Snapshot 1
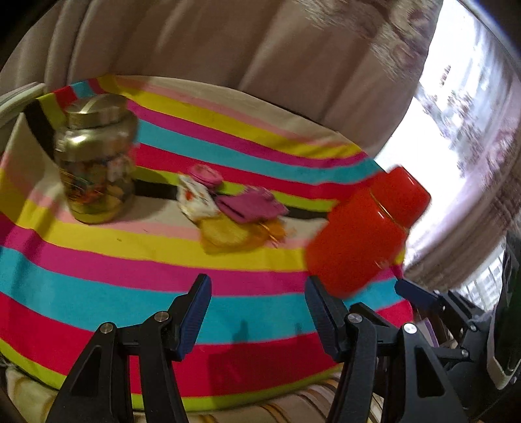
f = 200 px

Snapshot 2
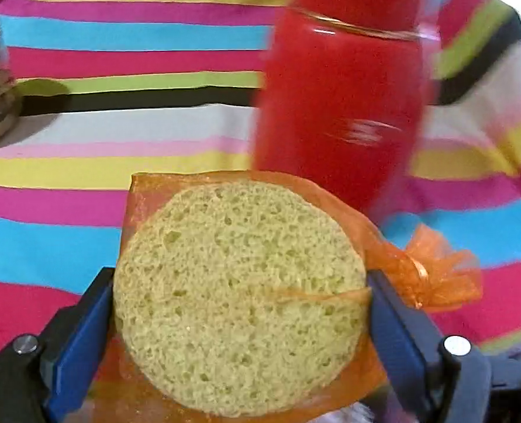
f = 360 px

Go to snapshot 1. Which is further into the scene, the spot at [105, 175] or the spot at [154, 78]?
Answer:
the spot at [154, 78]
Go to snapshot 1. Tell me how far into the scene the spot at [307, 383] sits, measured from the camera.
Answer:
roughly 19.5 cm
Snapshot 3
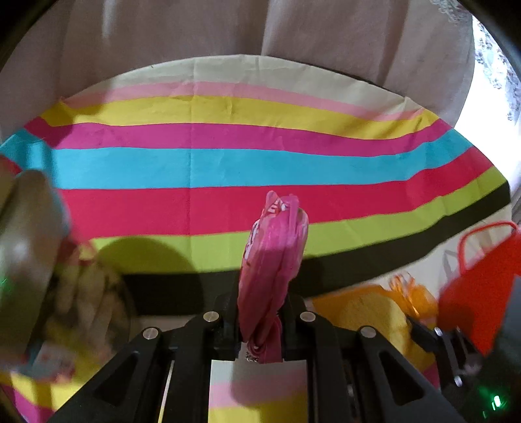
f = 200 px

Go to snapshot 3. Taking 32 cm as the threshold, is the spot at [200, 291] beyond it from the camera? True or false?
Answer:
false
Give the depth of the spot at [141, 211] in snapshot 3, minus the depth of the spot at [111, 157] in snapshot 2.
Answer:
-12.5 cm
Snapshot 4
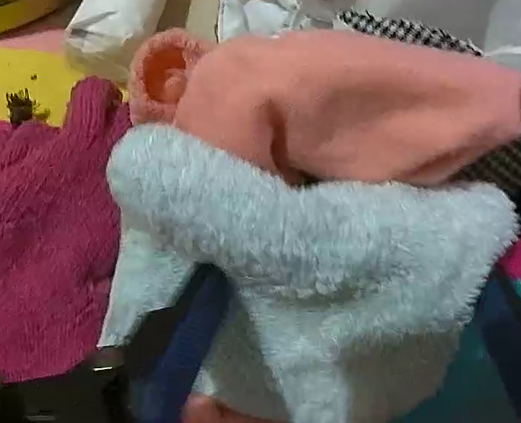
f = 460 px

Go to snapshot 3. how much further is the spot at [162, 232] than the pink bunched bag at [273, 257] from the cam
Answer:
roughly 13.6 cm
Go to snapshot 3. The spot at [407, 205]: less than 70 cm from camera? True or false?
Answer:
true
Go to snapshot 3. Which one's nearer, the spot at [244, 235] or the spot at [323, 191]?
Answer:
the spot at [244, 235]
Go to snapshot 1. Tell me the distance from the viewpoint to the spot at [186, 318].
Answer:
roughly 7.7 cm
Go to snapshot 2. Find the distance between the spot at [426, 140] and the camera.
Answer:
roughly 38.4 cm
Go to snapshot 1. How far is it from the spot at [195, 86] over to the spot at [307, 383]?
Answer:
roughly 64.9 cm
